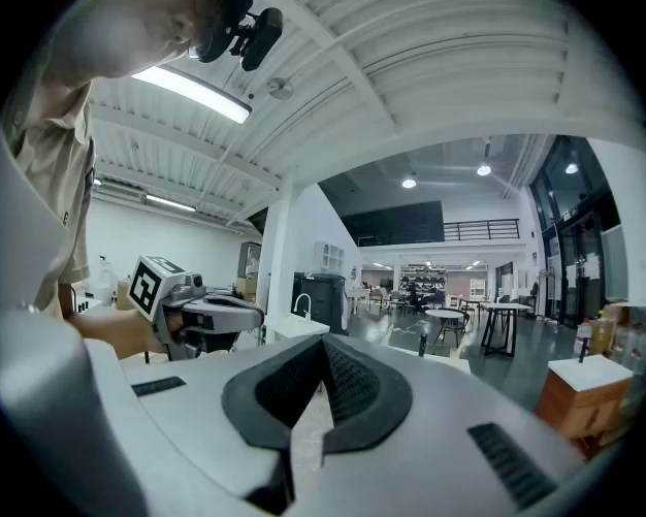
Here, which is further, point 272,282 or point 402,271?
point 402,271

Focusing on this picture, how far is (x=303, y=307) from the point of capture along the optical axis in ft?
7.06

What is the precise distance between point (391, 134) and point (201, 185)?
3.50 m

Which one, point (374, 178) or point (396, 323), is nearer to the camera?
point (396, 323)

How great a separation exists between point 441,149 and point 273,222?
6.61 m

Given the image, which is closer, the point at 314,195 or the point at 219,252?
the point at 314,195

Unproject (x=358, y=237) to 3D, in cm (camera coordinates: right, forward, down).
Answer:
(205.7, 879.2, -119.5)

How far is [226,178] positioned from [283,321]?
8.708ft

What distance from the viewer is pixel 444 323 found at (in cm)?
200.5

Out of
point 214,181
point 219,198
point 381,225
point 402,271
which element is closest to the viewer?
point 214,181

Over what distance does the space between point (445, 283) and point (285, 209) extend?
6521 mm

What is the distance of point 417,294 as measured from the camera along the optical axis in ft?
18.66

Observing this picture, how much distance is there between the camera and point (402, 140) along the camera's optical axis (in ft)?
3.91

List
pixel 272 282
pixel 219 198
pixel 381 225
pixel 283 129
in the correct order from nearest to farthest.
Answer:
1. pixel 283 129
2. pixel 272 282
3. pixel 219 198
4. pixel 381 225

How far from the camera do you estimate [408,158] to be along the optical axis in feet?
17.64

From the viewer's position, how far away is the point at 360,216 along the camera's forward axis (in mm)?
8683

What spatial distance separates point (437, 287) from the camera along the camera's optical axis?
5.46 metres

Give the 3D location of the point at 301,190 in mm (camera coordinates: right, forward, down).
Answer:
(-324, 2254, -1044)

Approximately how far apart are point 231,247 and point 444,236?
831.0 cm

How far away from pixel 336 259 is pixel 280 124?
10.821 ft

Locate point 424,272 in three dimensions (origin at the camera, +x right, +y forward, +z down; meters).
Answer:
(4.315, 5.895, 0.617)

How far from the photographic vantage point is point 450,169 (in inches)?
196.59

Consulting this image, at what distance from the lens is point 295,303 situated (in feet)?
7.57
